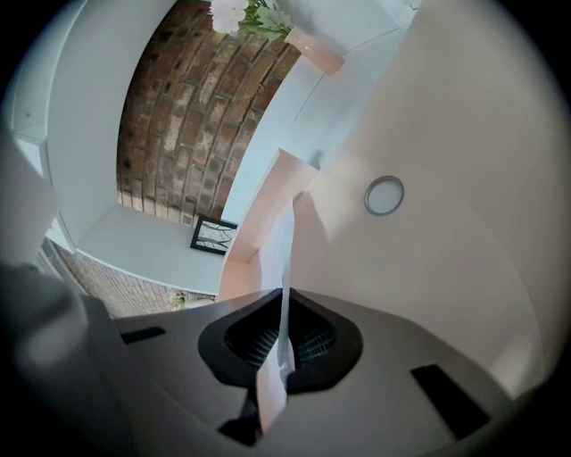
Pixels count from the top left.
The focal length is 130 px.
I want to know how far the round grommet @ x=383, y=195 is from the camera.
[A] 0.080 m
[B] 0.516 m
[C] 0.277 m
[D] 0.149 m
[A]
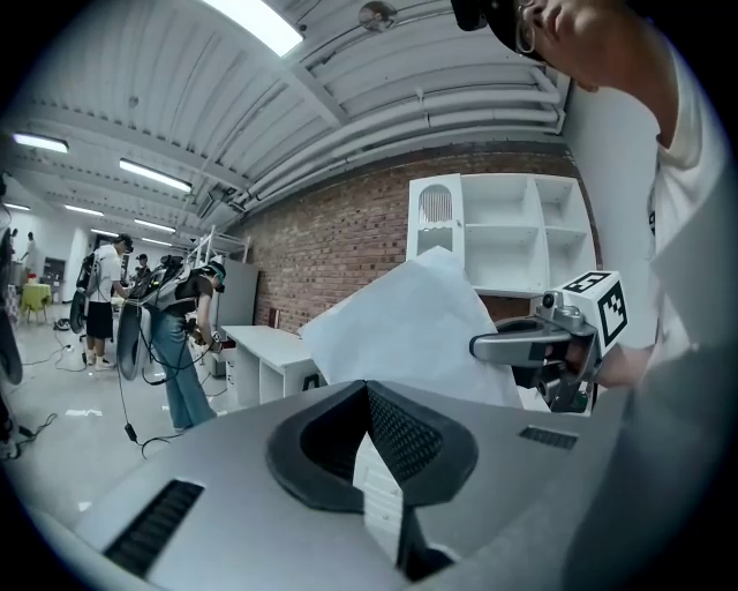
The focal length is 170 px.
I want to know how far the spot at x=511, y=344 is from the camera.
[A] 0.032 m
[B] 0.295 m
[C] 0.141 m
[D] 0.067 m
[C]
